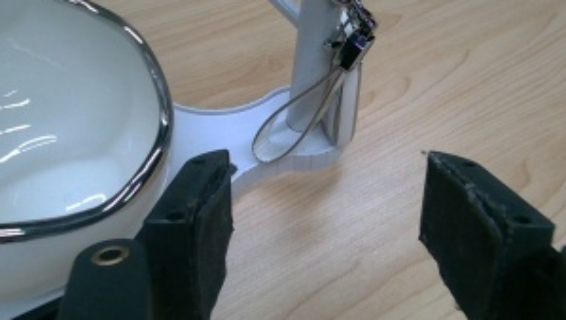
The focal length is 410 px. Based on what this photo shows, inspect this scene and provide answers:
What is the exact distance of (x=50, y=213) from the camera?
0.203m

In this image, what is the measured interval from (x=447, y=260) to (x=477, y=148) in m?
0.200

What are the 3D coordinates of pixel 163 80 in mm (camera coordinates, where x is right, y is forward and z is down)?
(-52, 178, -35)

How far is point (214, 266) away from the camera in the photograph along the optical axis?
0.085m

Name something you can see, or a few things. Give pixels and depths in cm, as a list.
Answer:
- clip (356, 52): 17.3 cm

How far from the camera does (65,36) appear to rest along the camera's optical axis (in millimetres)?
188

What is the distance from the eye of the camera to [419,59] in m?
0.314

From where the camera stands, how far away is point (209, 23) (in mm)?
323

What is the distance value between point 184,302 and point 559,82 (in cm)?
33.6

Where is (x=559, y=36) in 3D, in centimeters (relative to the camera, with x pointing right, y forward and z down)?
(23.4, 34.2, -10.4)

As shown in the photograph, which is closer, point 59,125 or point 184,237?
point 184,237

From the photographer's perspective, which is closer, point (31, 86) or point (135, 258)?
point (135, 258)

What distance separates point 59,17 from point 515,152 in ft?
0.891

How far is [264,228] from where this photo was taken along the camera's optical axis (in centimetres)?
22.3

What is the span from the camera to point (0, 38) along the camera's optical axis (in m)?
0.187

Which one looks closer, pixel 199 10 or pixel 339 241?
pixel 339 241

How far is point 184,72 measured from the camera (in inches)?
11.39

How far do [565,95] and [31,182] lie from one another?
353 millimetres
